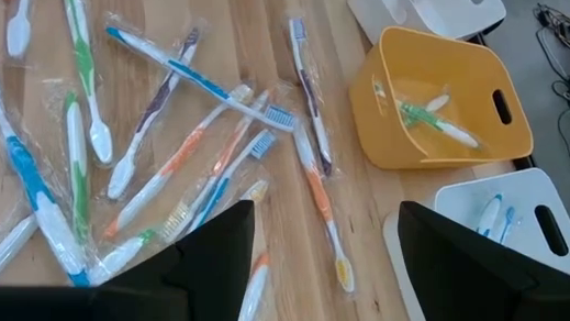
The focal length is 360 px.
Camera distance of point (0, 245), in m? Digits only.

0.229

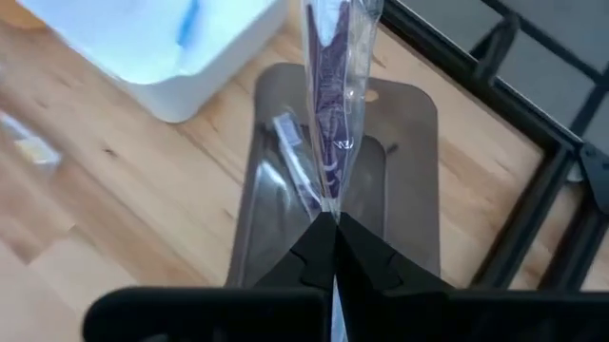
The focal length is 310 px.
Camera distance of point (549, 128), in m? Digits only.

0.325

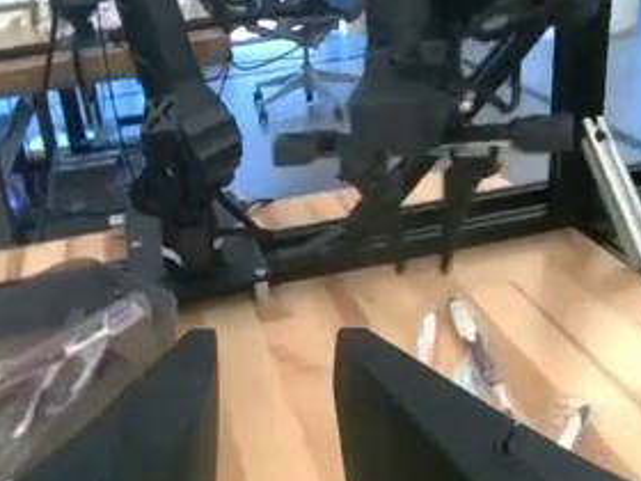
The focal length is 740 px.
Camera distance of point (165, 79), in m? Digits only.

0.590

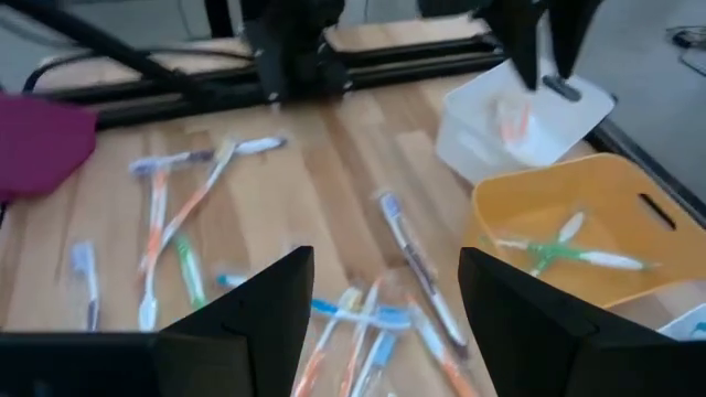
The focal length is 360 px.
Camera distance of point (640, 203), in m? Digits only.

0.376

